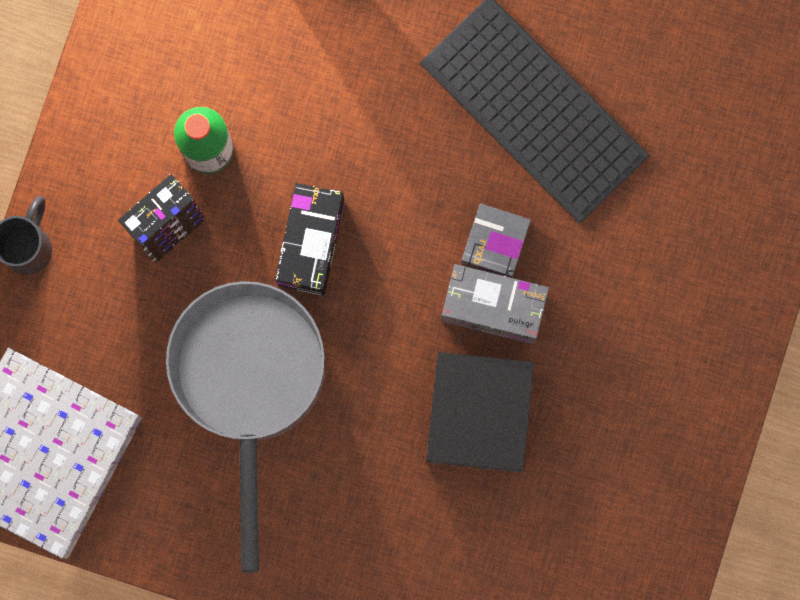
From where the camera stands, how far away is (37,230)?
3048 mm

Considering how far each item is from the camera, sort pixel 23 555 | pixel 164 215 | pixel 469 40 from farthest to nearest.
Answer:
pixel 23 555 → pixel 469 40 → pixel 164 215

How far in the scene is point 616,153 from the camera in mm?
3134

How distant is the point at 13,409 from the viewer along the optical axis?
3.07 meters

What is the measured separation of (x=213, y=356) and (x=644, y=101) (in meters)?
0.66

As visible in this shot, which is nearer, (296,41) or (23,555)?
(296,41)

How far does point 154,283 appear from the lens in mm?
3134

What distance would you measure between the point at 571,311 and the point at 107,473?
25.18 inches

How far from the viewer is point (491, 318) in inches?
120.15

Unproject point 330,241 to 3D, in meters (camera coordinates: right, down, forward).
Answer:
(-0.089, -0.075, 3.065)

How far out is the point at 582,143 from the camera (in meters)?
3.14

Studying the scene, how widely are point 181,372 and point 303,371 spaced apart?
0.16 meters

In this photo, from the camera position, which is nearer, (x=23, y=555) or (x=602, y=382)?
(x=602, y=382)

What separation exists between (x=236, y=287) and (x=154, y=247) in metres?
0.12

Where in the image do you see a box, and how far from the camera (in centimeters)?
(310, 239), 306.6 centimeters

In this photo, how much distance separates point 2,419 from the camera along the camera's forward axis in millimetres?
3065

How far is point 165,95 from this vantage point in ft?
10.37

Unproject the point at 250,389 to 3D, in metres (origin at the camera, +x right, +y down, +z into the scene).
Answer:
(-0.195, 0.117, 3.115)
